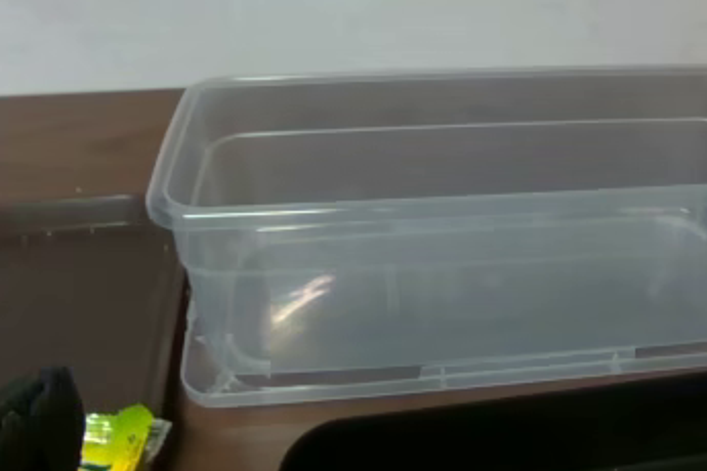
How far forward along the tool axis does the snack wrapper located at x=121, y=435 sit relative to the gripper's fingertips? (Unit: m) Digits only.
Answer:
0.116
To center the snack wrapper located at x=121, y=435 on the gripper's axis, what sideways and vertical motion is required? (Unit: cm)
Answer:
10.5 to the left and 12.4 down
